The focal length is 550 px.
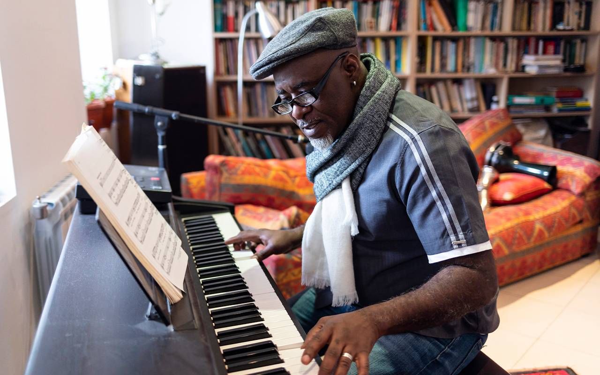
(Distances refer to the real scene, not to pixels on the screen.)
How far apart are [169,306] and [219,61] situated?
363cm

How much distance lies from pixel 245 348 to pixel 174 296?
0.17m

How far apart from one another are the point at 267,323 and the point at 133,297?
0.89 ft

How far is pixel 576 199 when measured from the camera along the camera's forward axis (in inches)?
133

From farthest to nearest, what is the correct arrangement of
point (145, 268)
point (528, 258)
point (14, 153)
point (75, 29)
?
point (528, 258), point (75, 29), point (14, 153), point (145, 268)

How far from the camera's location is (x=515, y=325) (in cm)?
270

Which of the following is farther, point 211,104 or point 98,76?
point 211,104

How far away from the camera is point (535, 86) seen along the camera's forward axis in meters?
5.13

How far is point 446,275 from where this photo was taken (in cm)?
109

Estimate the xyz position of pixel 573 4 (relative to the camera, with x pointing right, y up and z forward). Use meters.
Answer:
(2.34, 1.56, 4.71)

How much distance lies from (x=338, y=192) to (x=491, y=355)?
1.53 metres

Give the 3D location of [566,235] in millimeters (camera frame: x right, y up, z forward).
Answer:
(1606, -290, 3326)

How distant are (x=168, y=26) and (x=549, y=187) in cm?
302

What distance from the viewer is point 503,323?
2.72 metres

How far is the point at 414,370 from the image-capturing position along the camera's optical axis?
123cm

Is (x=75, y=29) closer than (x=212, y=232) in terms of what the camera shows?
No

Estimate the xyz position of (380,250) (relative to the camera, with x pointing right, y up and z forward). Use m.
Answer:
(0.19, -0.15, 1.28)

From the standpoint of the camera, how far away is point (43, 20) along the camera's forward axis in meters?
1.94

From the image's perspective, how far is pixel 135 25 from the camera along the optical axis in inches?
168

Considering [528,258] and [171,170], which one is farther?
[171,170]

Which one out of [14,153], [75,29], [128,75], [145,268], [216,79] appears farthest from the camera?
[216,79]

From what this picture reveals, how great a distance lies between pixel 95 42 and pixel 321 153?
3.22m

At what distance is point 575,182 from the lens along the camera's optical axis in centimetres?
342
